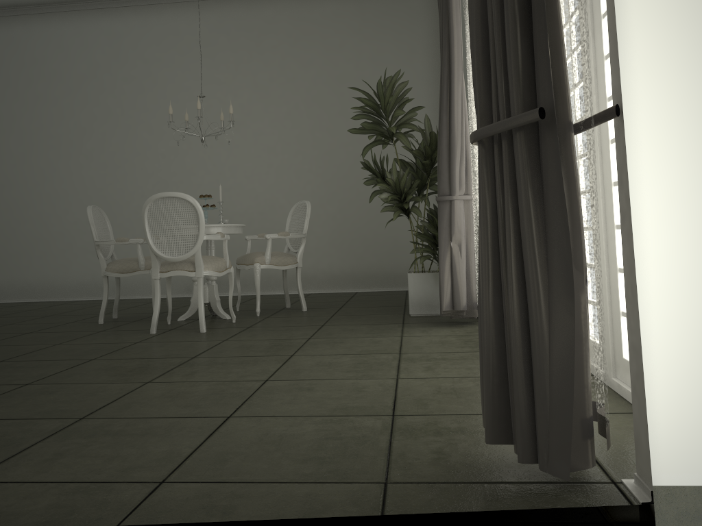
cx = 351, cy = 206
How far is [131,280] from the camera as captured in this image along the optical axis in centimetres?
792

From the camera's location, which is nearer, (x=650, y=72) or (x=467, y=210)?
(x=650, y=72)

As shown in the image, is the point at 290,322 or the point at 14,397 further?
the point at 290,322

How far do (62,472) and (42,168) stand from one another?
7.28 m

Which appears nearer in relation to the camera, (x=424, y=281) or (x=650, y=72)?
(x=650, y=72)

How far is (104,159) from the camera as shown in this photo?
26.4ft

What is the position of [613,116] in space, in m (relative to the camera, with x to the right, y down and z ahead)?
(0.66, -0.23, 1.52)

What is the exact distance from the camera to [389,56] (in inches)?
304

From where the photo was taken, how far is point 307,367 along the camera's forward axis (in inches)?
123

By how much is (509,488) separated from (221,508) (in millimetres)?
723

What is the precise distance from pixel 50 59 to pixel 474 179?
21.5 ft

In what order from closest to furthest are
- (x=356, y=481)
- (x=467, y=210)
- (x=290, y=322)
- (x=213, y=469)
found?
(x=356, y=481), (x=213, y=469), (x=467, y=210), (x=290, y=322)

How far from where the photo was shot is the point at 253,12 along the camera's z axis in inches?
313

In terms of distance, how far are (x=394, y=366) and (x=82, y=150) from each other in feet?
21.3

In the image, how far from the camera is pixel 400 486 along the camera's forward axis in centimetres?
158

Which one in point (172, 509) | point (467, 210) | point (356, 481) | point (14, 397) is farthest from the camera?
point (467, 210)

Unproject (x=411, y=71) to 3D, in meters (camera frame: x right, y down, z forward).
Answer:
(0.77, -1.71, 7.69)

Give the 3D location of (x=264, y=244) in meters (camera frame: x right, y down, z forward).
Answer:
(-1.10, 0.50, 7.76)

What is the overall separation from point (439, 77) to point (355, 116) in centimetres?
297

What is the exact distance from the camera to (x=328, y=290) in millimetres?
7643

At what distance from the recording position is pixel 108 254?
18.5 ft

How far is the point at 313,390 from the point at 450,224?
2074 millimetres

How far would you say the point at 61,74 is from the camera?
8167 mm
